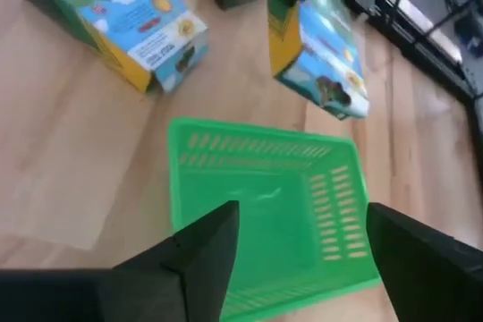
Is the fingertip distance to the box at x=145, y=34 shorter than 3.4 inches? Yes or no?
No
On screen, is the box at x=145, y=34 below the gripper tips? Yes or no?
No
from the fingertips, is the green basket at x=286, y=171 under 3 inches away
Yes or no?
No
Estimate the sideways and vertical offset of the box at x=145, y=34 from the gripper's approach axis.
4.2 inches left, 2.7 inches up
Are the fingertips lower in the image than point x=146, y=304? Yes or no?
No
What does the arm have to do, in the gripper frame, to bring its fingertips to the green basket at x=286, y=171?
0.3 inches left, 1.7 inches down, 5.8 inches forward
